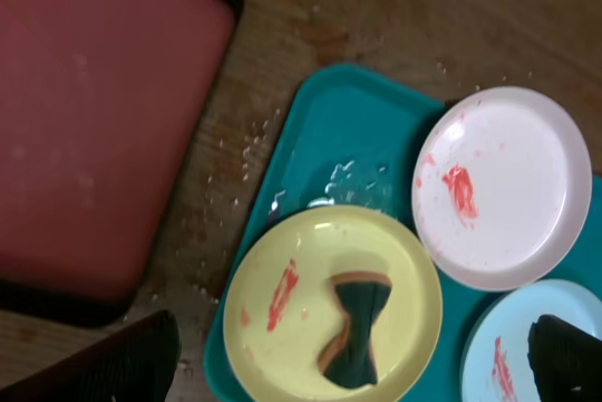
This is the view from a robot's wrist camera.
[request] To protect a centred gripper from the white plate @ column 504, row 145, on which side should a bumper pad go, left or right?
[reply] right
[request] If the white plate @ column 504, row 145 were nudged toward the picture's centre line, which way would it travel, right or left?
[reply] left
